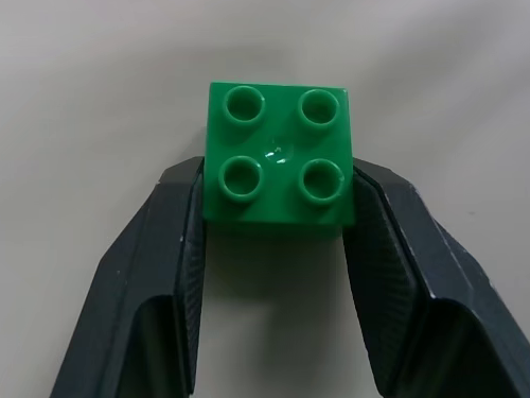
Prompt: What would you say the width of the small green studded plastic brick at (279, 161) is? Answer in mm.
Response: That'd be about 31 mm.

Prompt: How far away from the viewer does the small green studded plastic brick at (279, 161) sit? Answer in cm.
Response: Approximately 8.8 cm.

